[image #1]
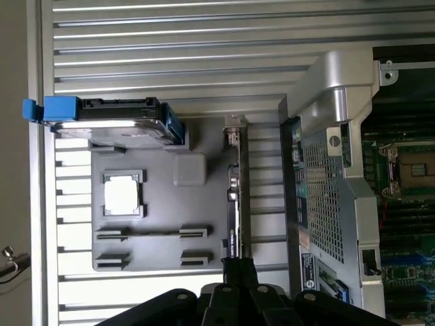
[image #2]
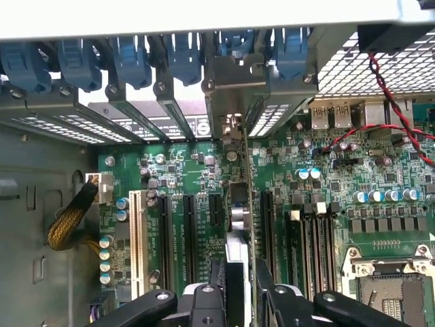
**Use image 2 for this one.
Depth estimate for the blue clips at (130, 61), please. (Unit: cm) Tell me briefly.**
Looks like 9.7 centimeters.

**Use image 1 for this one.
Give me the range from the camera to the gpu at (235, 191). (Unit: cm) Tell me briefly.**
It's 29.7 centimeters away.

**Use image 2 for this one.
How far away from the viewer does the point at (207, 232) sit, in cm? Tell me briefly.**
21.7 centimeters, roughly.

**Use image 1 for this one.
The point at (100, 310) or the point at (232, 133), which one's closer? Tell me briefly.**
The closer one is the point at (232, 133).

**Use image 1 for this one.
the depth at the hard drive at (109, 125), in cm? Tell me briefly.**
I'd say 22.6 centimeters.

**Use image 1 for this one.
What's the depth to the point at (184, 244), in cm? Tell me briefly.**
Its depth is about 36.0 centimeters.

